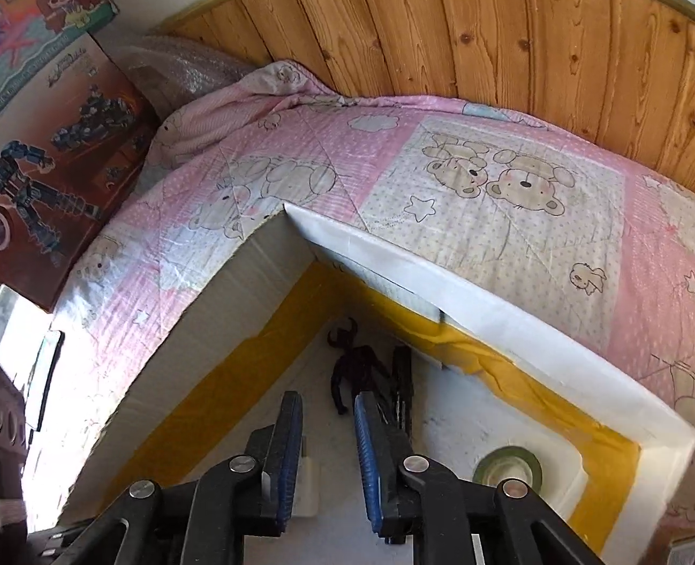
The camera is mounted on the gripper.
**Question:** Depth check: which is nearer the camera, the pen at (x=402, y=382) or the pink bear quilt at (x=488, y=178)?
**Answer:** Going with the pen.

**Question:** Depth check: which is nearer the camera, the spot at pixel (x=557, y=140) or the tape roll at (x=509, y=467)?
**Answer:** Going with the tape roll at (x=509, y=467).

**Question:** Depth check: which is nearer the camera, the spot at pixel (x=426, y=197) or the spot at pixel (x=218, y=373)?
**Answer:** Going with the spot at pixel (x=218, y=373).

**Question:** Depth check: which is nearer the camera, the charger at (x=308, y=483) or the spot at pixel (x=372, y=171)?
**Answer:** Going with the charger at (x=308, y=483).

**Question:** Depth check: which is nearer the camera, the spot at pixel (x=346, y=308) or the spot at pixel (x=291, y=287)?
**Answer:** Going with the spot at pixel (x=291, y=287).

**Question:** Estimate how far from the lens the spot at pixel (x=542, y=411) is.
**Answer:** Maybe 14.6 cm.

